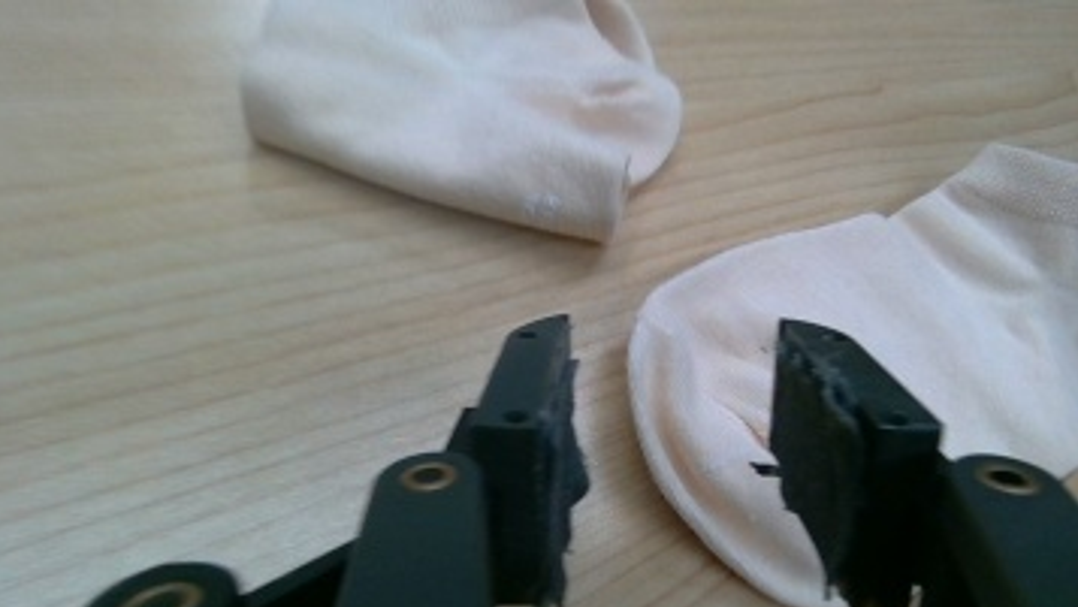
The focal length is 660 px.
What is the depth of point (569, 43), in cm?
17.5
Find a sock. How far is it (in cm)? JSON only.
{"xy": [490, 104], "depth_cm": 14.9}
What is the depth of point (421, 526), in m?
0.064
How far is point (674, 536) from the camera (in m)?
0.126
